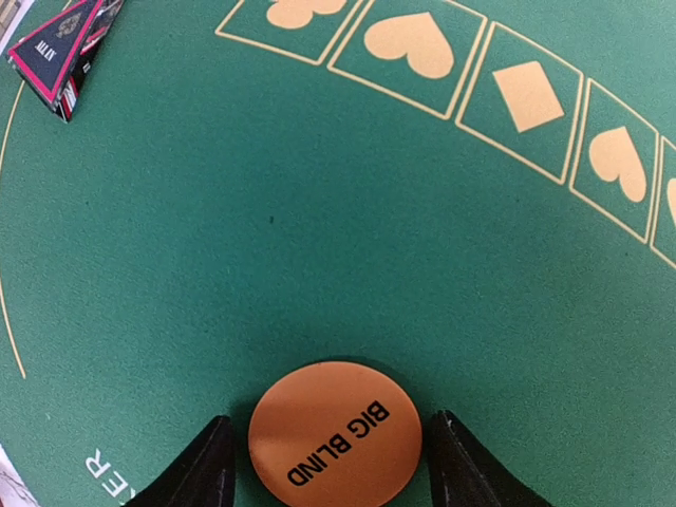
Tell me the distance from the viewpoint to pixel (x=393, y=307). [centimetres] 9.9
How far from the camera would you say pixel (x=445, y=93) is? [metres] 0.108
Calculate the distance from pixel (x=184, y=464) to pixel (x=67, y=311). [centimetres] 7.0
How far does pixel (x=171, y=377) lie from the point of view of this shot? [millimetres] 97
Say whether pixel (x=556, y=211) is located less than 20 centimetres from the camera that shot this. Yes
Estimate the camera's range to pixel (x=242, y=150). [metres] 0.106
